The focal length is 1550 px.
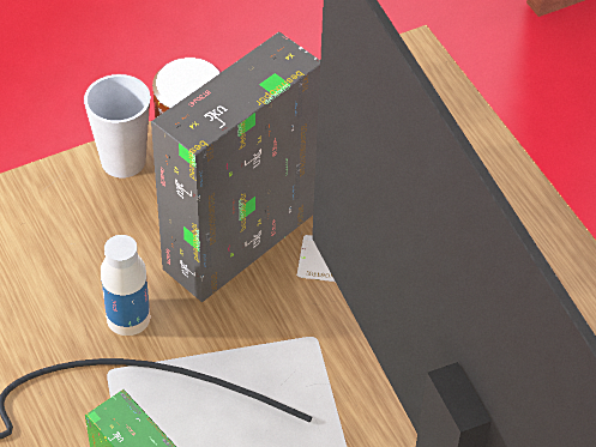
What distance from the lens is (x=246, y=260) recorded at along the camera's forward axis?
5.063 ft

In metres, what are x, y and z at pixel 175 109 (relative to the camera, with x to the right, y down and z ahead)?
(-0.110, -0.102, 1.385)

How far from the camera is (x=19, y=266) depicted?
5.078ft

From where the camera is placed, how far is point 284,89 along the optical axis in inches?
55.26

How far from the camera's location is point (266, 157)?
1.451 meters

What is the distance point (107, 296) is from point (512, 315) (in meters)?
0.539

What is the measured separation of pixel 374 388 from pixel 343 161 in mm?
286

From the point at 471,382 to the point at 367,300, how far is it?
8.07 inches

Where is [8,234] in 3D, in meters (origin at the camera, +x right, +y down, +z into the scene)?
(-0.295, 0.011, 1.573)

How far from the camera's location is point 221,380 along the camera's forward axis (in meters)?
1.461

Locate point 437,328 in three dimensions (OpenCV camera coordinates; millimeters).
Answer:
(106, 80, 1179)

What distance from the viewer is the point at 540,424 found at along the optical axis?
1.039 m

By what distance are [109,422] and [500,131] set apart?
64.4 centimetres

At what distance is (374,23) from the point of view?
3.635 feet

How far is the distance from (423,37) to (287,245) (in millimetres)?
338

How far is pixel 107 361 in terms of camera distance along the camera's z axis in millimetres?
1472

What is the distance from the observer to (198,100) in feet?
4.571
